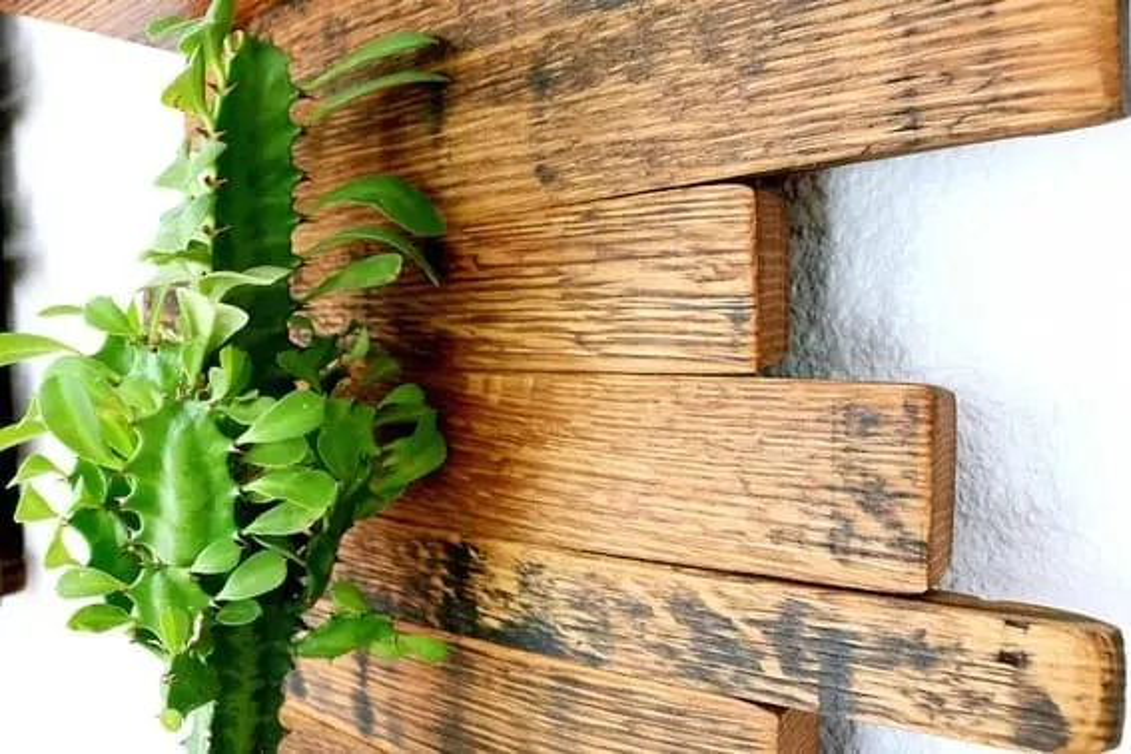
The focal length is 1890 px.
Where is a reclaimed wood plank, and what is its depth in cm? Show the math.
Location: (703, 473)
Edges: (451, 453), (950, 489)
Apparent span = √((950 − 451)² + (489 − 453)²) = 500 px
Actual span ≈ 22.0 cm
Distance = focal length × actual span ÷ apparent span = 1890 × 22.0 ÷ 500 = 83.2 cm
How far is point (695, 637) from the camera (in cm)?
83.4
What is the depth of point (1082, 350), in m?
0.786
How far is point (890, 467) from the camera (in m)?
0.776
